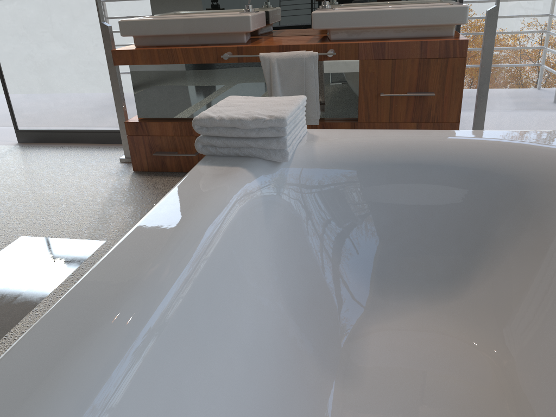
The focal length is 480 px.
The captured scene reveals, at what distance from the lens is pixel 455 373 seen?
4.15 ft

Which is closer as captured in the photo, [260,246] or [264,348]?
[264,348]

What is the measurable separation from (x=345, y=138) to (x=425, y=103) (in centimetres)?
101

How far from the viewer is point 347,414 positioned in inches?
45.7

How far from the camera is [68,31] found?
217 inches

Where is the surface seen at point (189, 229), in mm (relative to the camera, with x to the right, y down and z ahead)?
(-194, 57, 1051)

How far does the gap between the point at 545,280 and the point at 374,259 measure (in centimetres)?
48

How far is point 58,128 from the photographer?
8.40m

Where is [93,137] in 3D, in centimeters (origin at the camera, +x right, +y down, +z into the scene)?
(-134, -48, 350)

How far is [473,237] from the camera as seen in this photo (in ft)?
4.90

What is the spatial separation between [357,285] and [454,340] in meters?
0.32

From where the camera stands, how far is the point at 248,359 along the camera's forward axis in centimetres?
104

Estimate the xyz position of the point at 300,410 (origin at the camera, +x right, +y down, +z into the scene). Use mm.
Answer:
(52, 475, 1106)

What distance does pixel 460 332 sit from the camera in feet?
4.60

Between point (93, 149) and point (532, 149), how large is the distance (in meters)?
2.84

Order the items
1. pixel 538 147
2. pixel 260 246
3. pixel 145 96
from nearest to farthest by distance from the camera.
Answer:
pixel 260 246
pixel 538 147
pixel 145 96

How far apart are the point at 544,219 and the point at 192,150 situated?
1925 millimetres

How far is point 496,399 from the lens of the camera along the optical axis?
1.18 metres

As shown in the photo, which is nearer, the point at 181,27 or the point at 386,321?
the point at 386,321

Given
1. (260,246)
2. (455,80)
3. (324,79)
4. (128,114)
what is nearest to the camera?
(260,246)

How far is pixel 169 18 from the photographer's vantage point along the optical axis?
8.41ft

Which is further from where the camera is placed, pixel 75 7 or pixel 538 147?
pixel 75 7

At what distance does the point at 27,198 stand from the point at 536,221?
2432 mm
